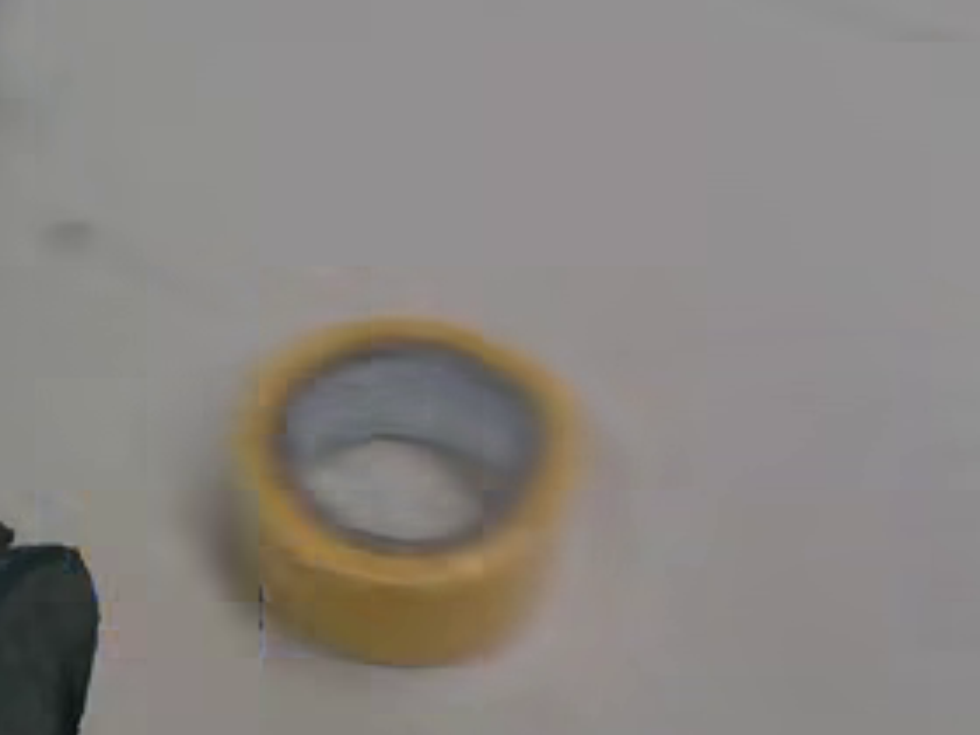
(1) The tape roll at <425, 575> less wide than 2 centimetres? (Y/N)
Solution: N.
